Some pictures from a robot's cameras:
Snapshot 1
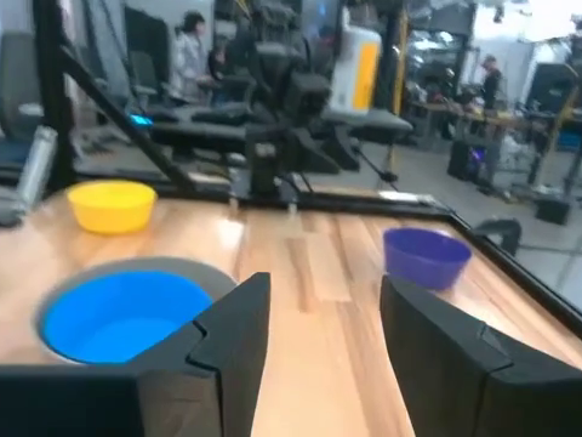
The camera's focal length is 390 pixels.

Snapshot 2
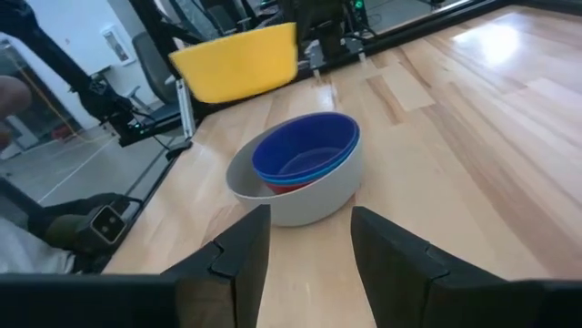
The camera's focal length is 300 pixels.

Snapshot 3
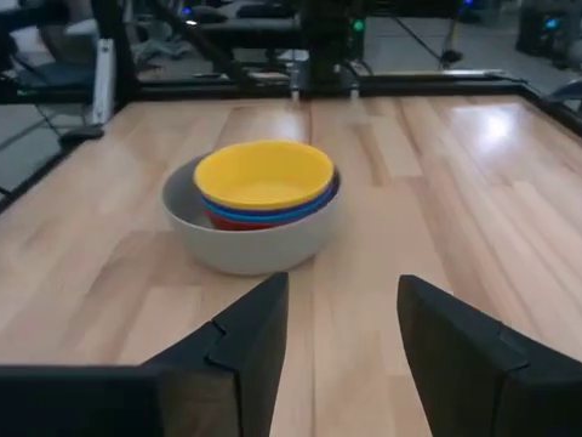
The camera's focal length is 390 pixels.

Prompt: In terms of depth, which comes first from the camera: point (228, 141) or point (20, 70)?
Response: point (228, 141)

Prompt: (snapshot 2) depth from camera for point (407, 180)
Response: 12.1 inches

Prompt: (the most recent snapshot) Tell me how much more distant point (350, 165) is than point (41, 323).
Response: 7.6 inches

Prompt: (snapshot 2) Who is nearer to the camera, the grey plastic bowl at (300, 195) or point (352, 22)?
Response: the grey plastic bowl at (300, 195)

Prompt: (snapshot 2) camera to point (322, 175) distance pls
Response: 10.7 inches

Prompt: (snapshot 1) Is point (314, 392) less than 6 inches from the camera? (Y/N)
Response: N

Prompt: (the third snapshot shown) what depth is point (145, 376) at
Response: 1.3 inches

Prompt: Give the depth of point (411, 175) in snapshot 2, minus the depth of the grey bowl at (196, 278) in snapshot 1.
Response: -2.9 inches

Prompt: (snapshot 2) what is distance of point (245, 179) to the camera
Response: 13.9 inches

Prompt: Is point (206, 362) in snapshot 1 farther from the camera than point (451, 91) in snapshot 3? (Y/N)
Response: N

